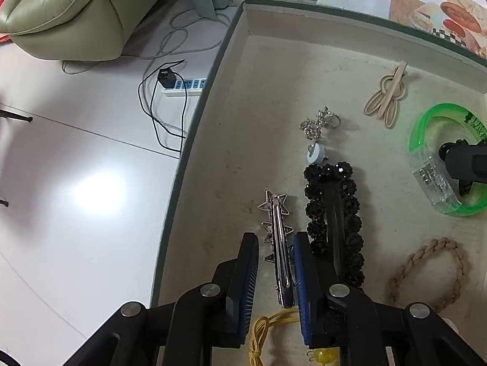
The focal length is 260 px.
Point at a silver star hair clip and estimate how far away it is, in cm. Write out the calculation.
Pixel: (279, 244)
Edge pixels: (270, 191), (291, 306)
Apparent span = sqrt((291 - 270)^2 + (306 - 191)^2) = 117 px
Actual span ≈ 6.4 cm
Depth = focal length * actual span / apparent span = 260 * 6.4 / 117 = 14.2 cm
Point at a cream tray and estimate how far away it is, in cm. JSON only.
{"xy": [232, 62], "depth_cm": 15.7}
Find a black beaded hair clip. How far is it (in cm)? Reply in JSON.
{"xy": [333, 223], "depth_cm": 13.3}
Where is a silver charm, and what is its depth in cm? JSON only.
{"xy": [318, 125], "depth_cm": 15.6}
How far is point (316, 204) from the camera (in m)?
0.136
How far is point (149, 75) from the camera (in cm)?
82.6
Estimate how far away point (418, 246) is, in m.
0.136
